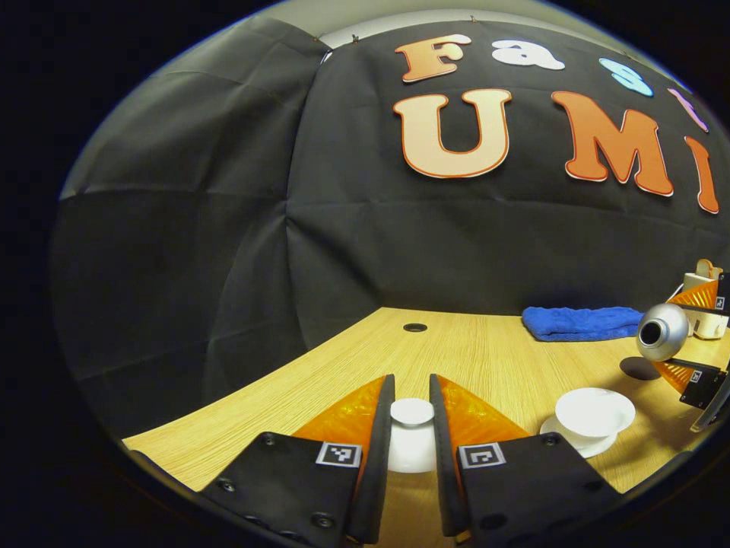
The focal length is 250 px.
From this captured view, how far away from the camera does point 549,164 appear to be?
404 millimetres

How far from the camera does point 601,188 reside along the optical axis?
1.116 feet

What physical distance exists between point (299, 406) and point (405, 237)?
513mm

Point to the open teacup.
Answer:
[594,412]

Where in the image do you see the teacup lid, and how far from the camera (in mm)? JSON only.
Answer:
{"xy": [411, 438], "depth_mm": 82}

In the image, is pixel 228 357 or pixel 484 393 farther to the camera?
pixel 228 357

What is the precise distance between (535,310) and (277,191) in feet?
2.553

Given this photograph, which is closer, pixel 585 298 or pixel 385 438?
pixel 385 438

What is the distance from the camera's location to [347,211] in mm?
654

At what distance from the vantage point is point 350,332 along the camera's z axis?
0.528m

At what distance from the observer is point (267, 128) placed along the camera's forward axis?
0.521m

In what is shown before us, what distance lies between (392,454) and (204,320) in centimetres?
53.2

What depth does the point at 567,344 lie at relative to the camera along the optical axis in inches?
13.56

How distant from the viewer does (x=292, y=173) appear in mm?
641

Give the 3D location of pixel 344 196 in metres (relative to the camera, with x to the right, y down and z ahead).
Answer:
(-0.064, -0.242, 0.648)

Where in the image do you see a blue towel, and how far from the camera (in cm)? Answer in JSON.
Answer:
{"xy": [582, 321], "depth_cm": 37.9}

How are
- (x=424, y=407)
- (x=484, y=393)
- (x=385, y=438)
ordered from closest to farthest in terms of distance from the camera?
(x=385, y=438) < (x=424, y=407) < (x=484, y=393)

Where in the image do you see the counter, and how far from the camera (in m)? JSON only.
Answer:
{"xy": [452, 358], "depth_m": 0.381}

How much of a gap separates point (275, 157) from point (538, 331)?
2.684 ft

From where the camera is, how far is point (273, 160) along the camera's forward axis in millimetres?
575

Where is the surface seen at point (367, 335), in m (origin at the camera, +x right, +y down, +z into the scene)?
(0.003, 0.150, 0.514)
